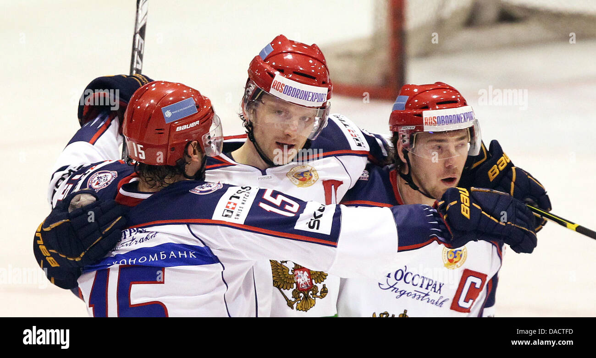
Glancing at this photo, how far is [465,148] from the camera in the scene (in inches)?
200

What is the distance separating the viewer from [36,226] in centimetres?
844

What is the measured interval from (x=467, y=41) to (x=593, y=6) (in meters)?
1.41

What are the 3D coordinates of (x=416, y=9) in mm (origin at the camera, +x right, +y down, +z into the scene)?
(1131, -1623, 12594)

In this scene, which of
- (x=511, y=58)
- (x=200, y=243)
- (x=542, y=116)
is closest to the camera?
(x=200, y=243)

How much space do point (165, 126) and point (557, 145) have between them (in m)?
6.56

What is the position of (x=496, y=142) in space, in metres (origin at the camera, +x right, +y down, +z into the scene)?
(0.80, -0.15, 5.31)

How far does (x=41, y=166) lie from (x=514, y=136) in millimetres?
3812

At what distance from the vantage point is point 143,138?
4426 mm

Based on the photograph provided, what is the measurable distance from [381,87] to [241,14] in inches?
107

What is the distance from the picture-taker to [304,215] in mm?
4238

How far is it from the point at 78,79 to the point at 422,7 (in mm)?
3401

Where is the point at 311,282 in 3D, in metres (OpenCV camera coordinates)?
(0.06, 0.42, 5.38)

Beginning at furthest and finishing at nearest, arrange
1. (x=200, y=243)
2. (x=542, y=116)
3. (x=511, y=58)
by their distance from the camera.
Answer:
1. (x=511, y=58)
2. (x=542, y=116)
3. (x=200, y=243)

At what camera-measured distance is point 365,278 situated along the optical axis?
5.32 metres

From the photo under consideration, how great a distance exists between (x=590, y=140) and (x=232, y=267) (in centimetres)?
650

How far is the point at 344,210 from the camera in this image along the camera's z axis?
4.32 metres

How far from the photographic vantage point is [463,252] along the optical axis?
5289mm

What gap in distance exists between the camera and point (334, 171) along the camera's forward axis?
5320 mm

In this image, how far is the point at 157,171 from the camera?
4504 mm

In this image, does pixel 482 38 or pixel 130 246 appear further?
pixel 482 38

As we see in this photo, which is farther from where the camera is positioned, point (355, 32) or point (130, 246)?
point (355, 32)

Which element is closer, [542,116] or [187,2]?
[542,116]
